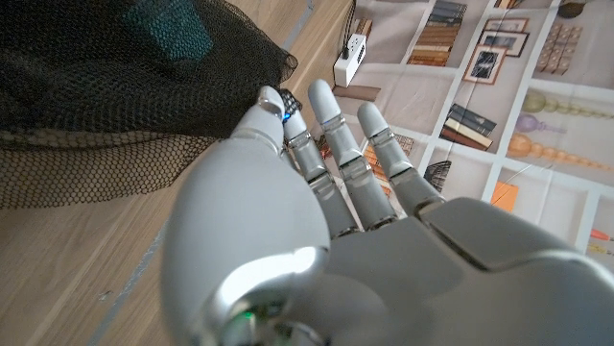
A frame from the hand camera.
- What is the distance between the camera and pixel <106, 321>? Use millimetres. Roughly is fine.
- 333 mm.
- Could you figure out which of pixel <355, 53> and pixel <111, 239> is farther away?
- Pixel <355, 53>.
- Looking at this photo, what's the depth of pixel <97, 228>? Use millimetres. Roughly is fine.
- 272 mm.
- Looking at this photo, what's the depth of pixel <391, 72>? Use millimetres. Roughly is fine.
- 675 mm.
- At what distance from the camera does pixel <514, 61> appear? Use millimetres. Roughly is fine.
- 565 mm.
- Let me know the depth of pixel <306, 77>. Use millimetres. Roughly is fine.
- 565 mm.
